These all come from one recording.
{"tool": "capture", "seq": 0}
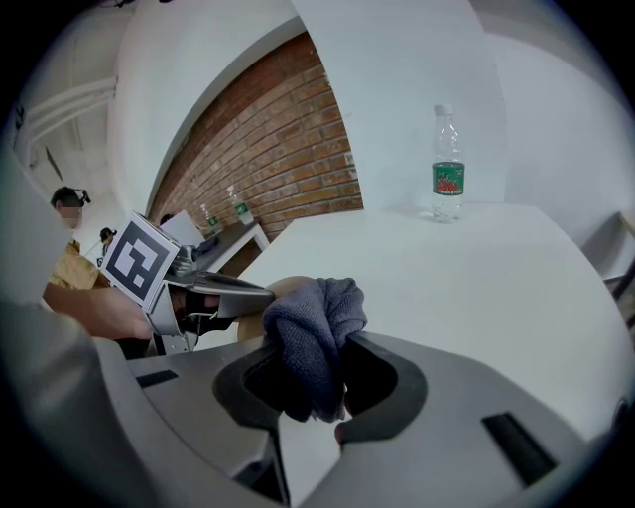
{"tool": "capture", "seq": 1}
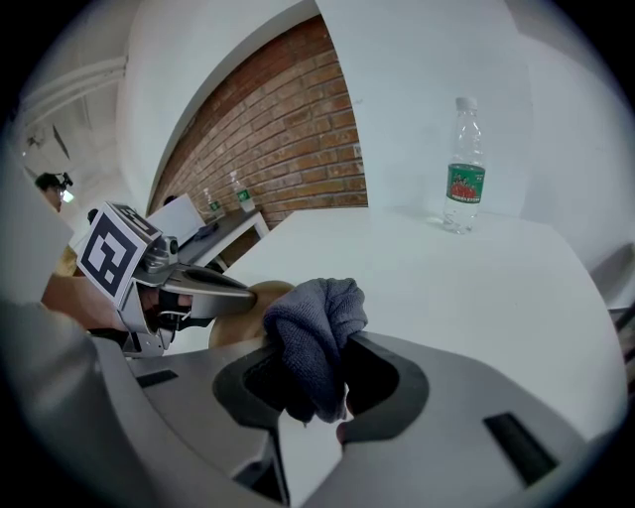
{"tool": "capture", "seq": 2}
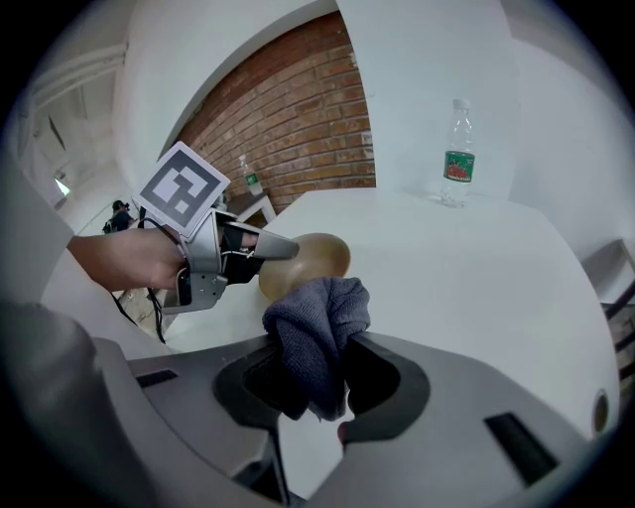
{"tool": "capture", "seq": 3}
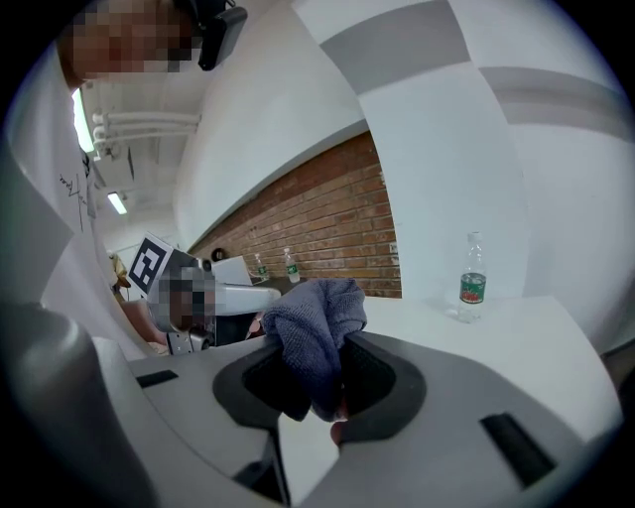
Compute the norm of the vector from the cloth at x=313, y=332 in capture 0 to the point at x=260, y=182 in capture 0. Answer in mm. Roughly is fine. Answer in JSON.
{"answer_mm": 777}
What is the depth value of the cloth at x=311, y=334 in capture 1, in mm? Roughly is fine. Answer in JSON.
{"answer_mm": 84}
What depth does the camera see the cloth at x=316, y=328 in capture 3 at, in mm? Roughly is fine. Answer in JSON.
{"answer_mm": 86}
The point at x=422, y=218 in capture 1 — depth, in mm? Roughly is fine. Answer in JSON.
{"answer_mm": 282}
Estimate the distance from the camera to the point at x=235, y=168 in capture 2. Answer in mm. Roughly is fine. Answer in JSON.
{"answer_mm": 777}
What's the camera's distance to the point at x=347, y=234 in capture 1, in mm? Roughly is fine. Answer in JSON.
{"answer_mm": 305}
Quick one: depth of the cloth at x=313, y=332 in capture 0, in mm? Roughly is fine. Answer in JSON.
{"answer_mm": 85}
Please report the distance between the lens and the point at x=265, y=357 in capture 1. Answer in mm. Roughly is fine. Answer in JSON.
{"answer_mm": 66}
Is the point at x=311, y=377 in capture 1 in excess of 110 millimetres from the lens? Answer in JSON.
{"answer": false}
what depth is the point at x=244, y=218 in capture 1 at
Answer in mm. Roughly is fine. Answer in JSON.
{"answer_mm": 714}
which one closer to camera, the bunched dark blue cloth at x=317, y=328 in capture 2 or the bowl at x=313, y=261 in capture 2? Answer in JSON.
{"answer": "bunched dark blue cloth"}
